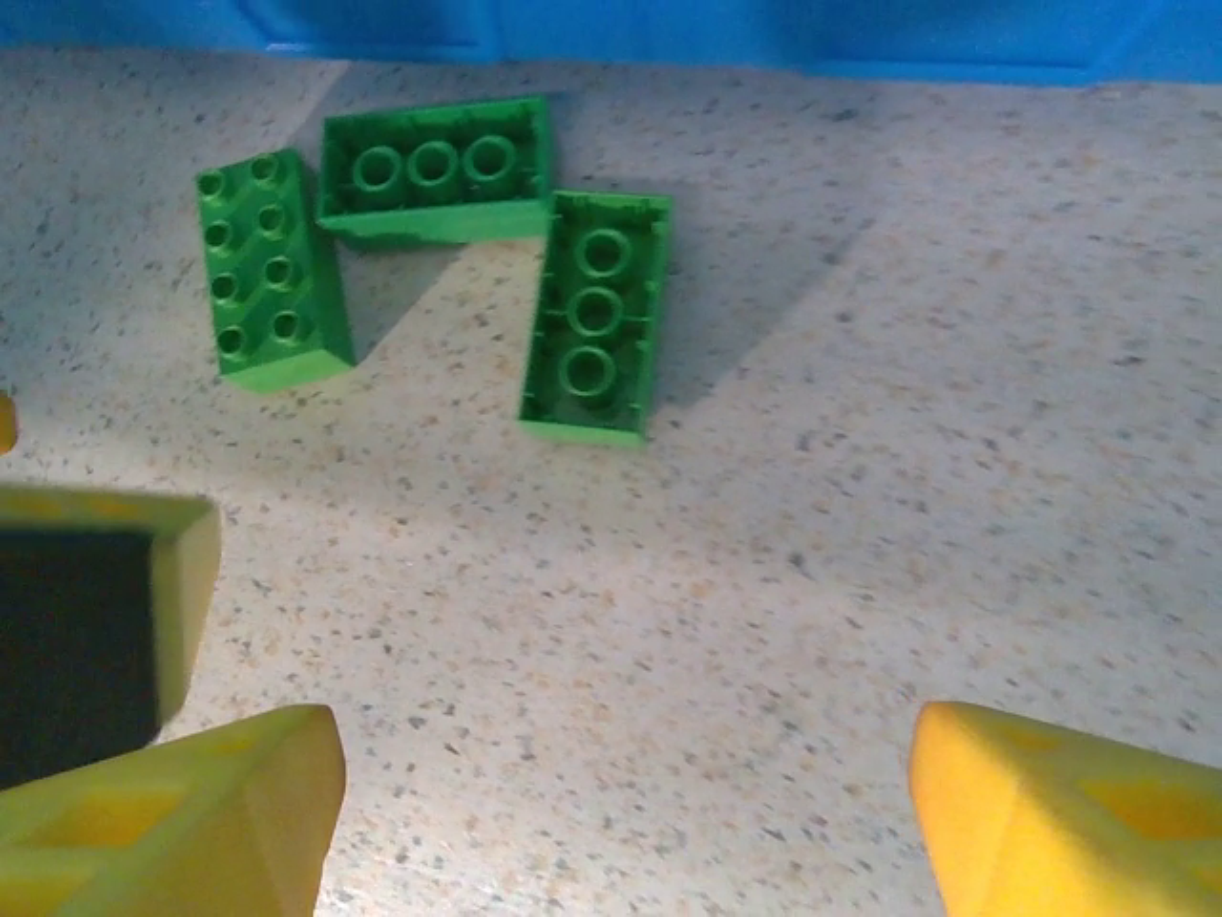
If this photo were mirrored left to right, would the green lego at column 281, row 333 end up on the right half?
Yes.
If the photo were rotated 180 degrees, which side would the green lego at column 281, row 333 end up on, left or right?
Right.
